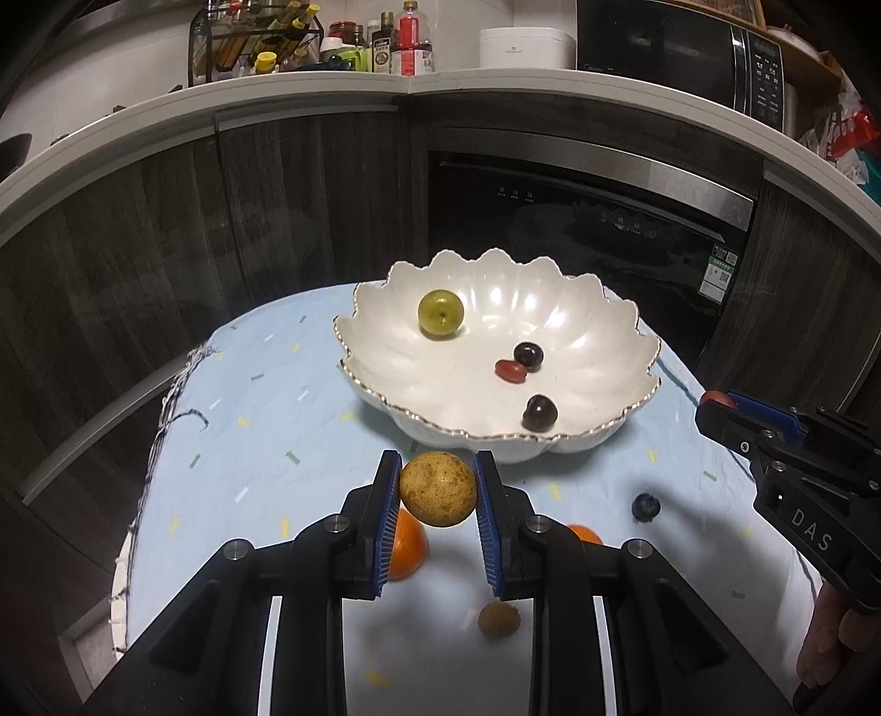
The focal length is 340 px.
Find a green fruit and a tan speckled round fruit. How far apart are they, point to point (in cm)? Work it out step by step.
Green fruit: at (440, 312), depth ≈ 33.6 cm
Tan speckled round fruit: at (437, 489), depth ≈ 10.1 cm
Gap in the image plane ≈ 9.8 cm
Depth gap = 33.6 - 10.1 = 23.5 cm
Total distance = sqrt(gap in the image plane^2 + depth gap^2) = sqrt(9.8^2 + 23.5^2) = 25.5 cm
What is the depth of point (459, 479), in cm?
10.4
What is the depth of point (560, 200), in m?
0.475
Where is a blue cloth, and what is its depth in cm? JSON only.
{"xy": [264, 418], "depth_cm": 27.6}
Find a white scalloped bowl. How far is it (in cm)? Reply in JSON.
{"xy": [578, 325], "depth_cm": 34.6}
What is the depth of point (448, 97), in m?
0.473
